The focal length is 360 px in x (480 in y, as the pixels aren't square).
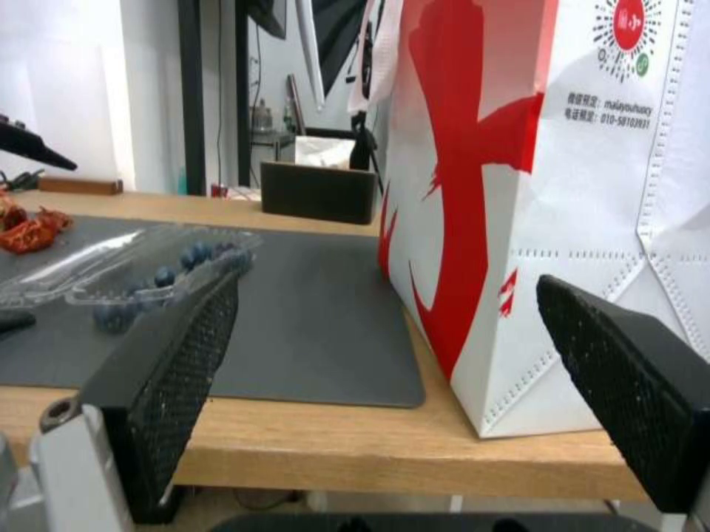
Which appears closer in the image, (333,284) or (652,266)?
(652,266)

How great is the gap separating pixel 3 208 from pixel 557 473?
0.70 meters

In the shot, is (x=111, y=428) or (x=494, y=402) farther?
(x=494, y=402)

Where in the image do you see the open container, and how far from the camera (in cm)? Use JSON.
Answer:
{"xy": [133, 273], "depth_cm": 39.9}

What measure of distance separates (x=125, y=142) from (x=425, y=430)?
83.8 centimetres

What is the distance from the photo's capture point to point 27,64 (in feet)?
2.41

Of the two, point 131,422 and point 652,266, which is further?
point 652,266

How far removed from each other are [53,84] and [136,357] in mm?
914

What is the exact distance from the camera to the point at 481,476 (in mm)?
212

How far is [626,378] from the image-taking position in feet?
0.27

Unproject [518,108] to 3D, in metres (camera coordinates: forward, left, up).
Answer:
(0.185, -0.084, 0.062)

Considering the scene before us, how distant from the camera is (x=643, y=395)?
7.7cm

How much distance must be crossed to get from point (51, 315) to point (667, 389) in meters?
0.43

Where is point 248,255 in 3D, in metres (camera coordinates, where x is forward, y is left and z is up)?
(0.450, 0.137, 0.012)

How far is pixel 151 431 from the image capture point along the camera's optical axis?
0.236 feet

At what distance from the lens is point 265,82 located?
2613mm

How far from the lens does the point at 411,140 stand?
30.6 centimetres

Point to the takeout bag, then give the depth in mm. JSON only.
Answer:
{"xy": [563, 191], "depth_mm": 192}

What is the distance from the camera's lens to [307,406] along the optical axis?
0.798 feet
